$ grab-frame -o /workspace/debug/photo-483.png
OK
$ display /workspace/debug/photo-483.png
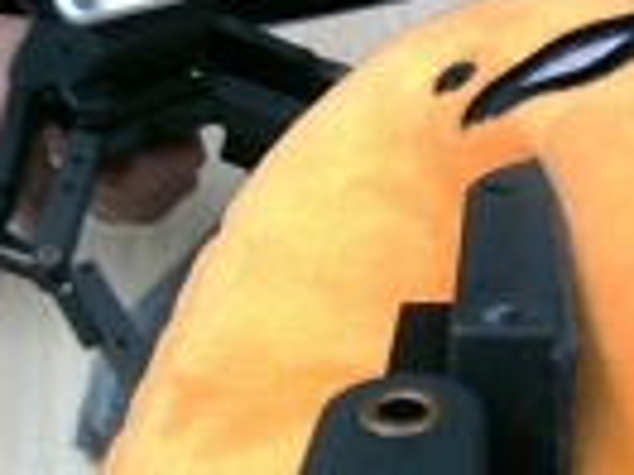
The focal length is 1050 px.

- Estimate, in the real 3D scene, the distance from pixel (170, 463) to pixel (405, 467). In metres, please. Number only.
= 0.037
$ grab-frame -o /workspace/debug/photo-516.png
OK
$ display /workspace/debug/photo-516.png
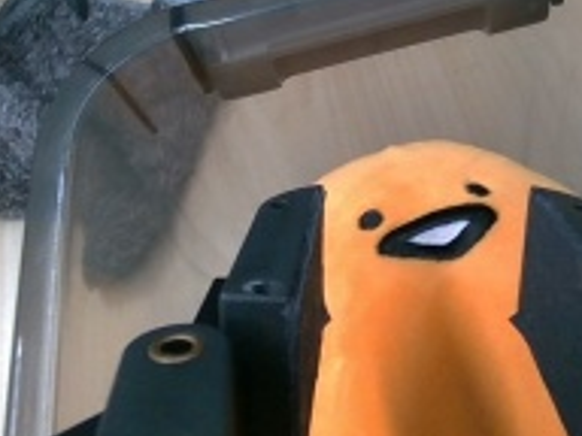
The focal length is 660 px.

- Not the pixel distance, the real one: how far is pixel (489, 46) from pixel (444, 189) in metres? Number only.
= 0.052
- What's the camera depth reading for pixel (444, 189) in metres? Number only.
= 0.148
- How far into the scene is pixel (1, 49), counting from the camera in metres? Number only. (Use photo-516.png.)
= 0.327
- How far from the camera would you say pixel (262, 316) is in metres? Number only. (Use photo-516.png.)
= 0.073
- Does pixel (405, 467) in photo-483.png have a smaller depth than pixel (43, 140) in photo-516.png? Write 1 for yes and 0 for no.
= 1
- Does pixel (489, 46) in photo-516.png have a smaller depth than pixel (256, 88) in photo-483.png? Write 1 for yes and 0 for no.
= 1
